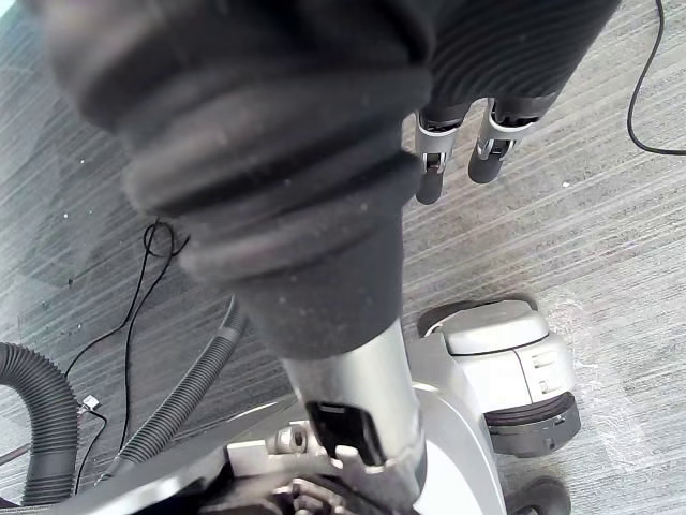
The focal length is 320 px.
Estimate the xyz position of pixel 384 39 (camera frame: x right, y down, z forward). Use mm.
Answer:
(8, -37, 51)

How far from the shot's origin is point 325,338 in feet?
0.212

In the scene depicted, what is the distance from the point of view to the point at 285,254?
53 millimetres

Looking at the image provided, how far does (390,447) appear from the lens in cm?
7.3

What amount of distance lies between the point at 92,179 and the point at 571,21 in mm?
1136

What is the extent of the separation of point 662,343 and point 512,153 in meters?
0.382

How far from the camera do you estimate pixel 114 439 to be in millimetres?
804

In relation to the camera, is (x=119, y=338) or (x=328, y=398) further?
(x=119, y=338)

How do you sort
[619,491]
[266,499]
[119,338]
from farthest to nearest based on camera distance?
[119,338], [619,491], [266,499]

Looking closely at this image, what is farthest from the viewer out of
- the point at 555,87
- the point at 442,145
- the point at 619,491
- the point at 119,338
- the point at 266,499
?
the point at 119,338

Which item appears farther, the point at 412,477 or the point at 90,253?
the point at 90,253

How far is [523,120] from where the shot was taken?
0.127 m

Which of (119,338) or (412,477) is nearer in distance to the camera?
(412,477)

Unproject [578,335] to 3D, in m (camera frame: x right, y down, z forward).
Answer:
(0.394, 0.104, 0.525)

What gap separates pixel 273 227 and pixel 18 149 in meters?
1.455

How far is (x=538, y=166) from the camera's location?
1.840 ft

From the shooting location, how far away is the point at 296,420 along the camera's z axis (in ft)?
0.303

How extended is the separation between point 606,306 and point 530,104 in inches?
22.00

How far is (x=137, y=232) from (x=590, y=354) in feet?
3.309

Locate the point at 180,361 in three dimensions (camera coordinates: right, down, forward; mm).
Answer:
(-369, 212, 765)

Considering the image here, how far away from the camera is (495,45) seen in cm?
7.6

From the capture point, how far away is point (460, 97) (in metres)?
0.097
